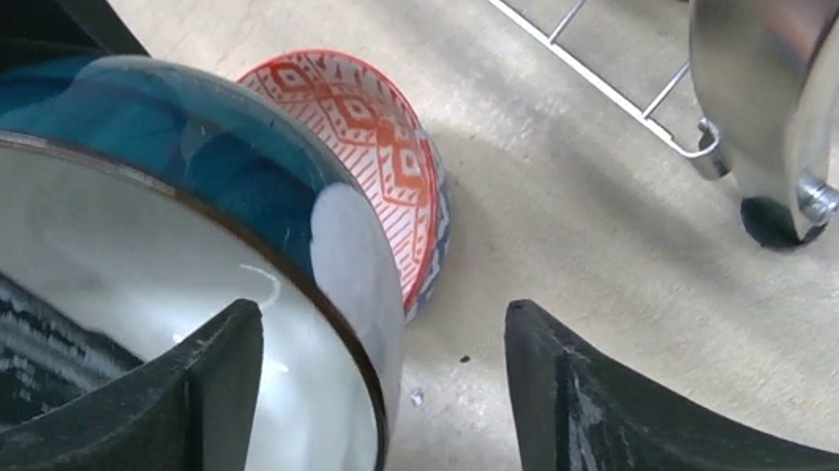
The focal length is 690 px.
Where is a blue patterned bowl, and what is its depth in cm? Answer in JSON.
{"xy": [114, 174], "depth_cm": 9.6}
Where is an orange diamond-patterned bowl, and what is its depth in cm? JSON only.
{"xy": [319, 84], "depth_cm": 25.6}
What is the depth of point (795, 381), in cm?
20.0
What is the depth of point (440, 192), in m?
0.227
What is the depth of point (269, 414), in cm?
14.2
